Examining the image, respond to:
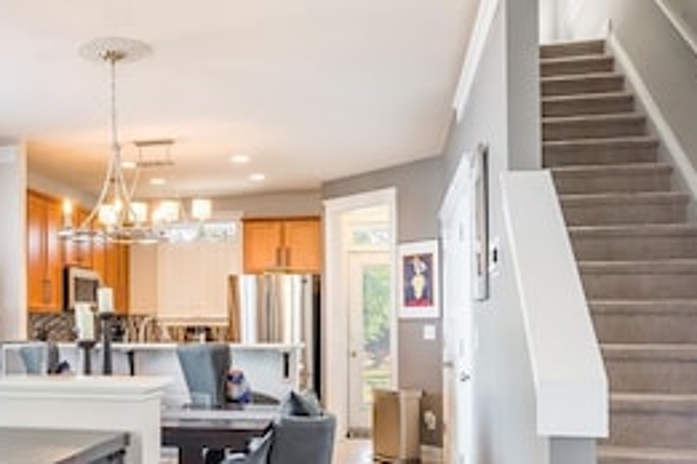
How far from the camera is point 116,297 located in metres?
8.12

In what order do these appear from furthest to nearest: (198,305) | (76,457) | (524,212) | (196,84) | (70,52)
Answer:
1. (198,305)
2. (196,84)
3. (70,52)
4. (524,212)
5. (76,457)

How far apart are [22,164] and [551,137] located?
3.68 m

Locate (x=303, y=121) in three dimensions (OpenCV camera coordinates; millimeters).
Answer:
(-362, -768, 5923)

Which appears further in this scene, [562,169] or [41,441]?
[562,169]

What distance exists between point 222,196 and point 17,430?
6891 millimetres

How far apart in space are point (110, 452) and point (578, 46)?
4.67m

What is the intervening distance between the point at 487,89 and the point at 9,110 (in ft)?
10.0

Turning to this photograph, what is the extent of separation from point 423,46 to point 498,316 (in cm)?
175

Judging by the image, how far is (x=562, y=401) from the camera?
211cm

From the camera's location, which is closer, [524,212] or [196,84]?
[524,212]

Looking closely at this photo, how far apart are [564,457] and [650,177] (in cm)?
256

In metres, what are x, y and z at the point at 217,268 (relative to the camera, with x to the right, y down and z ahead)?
(-1.46, 0.40, 8.74)

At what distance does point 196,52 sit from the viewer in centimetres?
428

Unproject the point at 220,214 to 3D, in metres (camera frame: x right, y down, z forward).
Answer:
(-1.42, -0.18, 8.73)

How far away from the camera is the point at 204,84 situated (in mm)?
4843

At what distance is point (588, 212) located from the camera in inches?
165

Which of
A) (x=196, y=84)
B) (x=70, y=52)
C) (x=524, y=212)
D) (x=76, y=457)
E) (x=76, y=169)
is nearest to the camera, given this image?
(x=76, y=457)

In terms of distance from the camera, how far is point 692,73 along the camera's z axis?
421cm

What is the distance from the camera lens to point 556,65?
545 cm

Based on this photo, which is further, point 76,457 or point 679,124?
point 679,124

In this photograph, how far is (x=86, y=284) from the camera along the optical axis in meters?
7.06

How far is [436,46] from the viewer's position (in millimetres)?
4520
